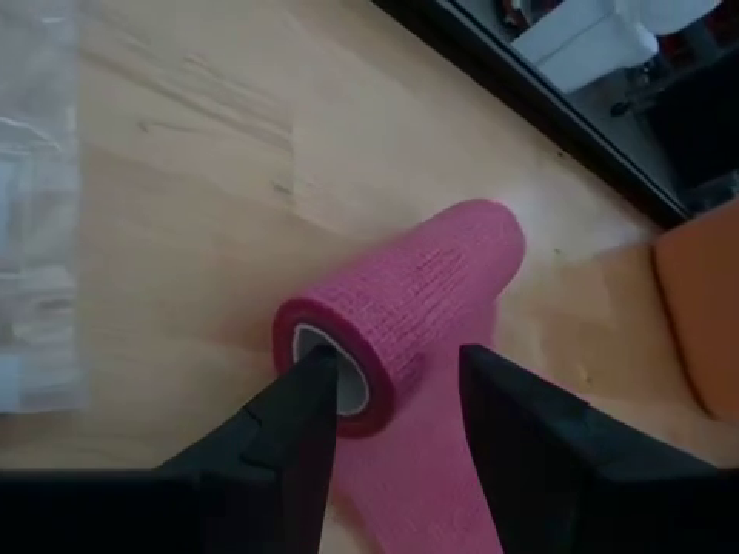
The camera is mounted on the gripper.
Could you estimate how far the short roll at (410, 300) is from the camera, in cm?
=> Around 12.4cm.
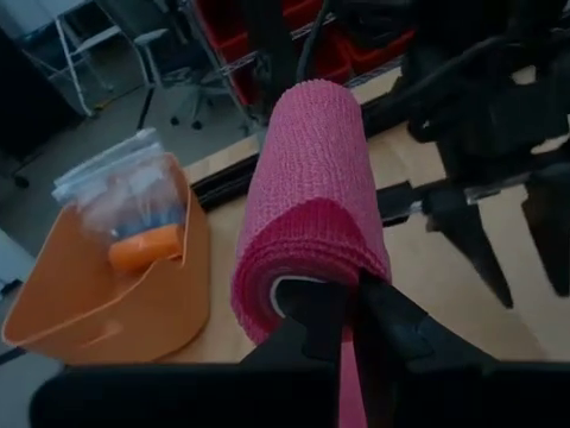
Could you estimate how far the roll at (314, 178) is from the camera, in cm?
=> Around 11.1cm.
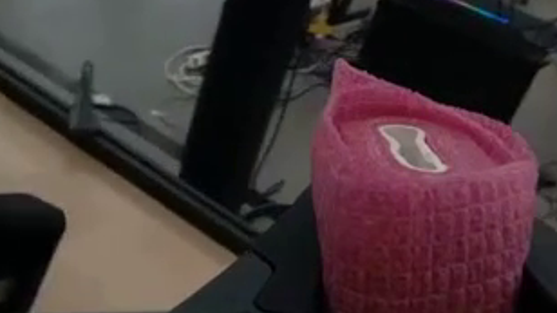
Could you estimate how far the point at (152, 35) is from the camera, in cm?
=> Around 262.9cm.
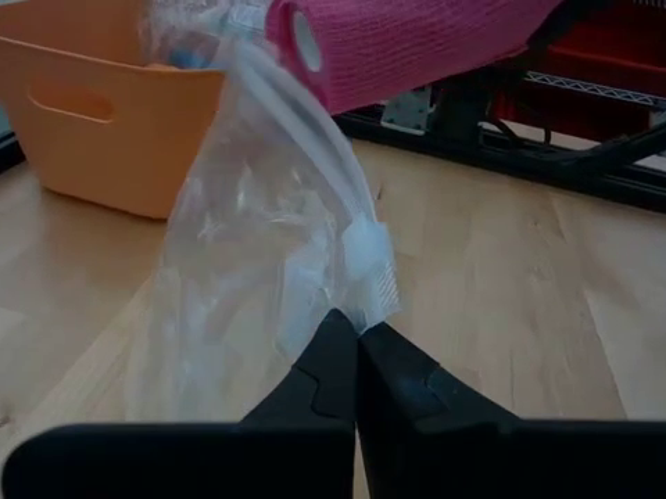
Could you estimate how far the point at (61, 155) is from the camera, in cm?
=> Around 30.5cm.
